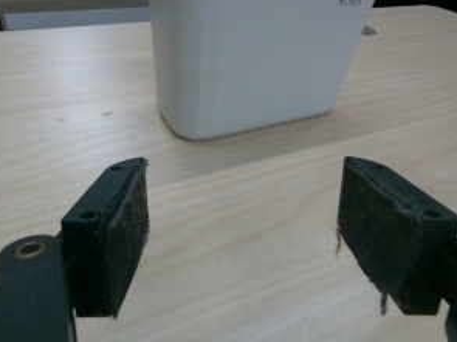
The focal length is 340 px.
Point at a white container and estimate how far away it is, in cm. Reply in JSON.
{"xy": [257, 28], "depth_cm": 19.2}
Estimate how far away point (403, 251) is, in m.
0.07
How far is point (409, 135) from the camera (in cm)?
26.6
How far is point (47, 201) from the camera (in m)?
0.18
